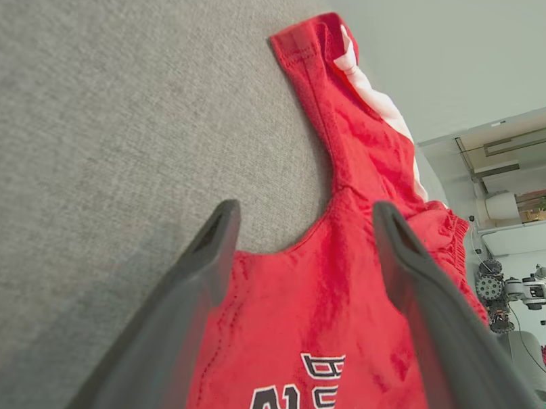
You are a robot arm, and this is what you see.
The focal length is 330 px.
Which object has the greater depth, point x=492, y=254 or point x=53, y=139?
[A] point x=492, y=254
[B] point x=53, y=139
[A]
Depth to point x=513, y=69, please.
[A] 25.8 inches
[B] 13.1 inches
[A]
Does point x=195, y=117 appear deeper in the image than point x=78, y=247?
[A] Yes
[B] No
[A]
